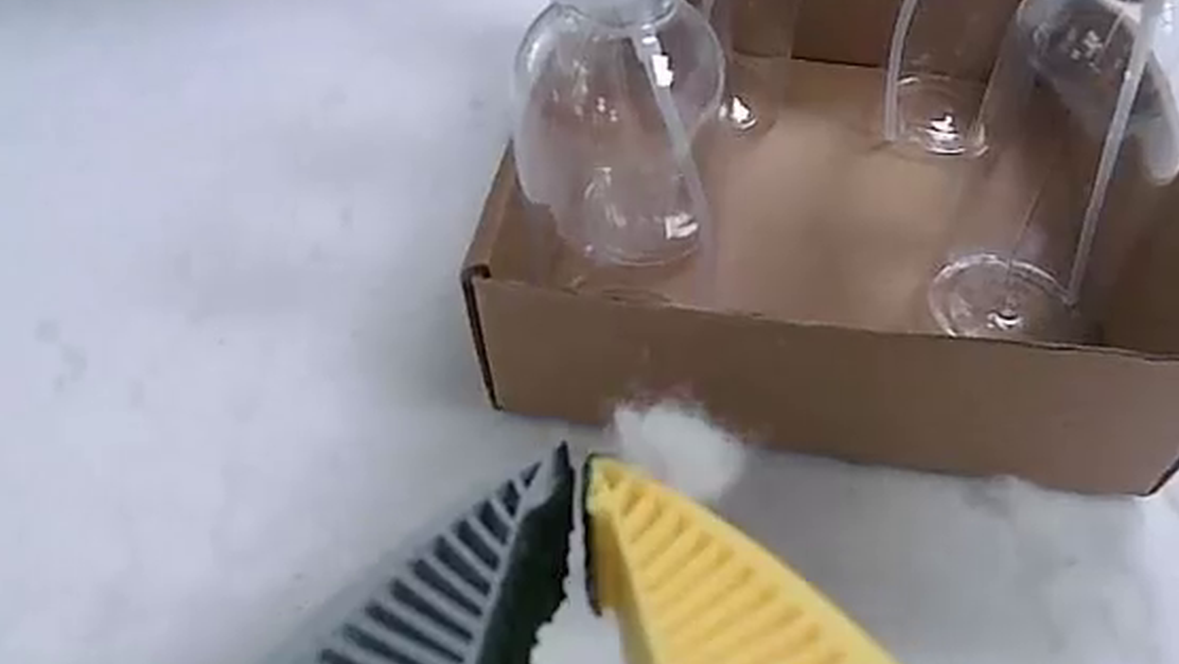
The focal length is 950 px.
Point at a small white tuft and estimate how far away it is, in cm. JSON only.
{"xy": [675, 446], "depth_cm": 21.8}
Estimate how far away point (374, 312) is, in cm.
25.2
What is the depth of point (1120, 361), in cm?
18.7
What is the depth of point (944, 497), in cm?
21.8
